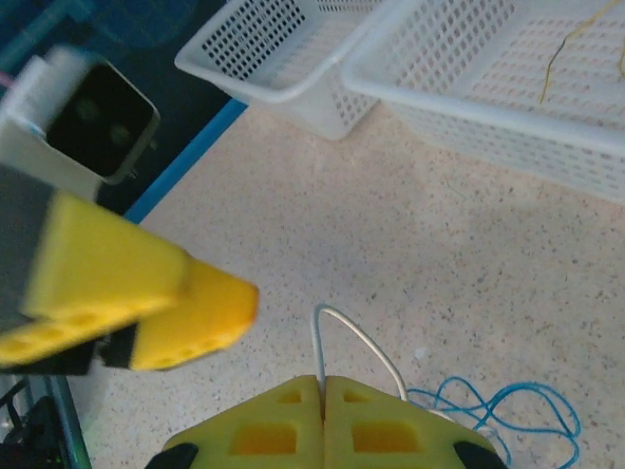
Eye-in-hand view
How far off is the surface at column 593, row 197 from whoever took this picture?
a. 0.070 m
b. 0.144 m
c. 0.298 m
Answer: c
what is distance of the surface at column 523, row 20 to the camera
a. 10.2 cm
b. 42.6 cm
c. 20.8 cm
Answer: b
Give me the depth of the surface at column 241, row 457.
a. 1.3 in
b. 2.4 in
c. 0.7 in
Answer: b
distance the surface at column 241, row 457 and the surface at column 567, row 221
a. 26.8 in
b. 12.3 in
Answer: b
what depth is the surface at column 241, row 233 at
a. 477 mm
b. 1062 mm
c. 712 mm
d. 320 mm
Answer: a
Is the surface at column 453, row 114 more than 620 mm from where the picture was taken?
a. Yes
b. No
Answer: b
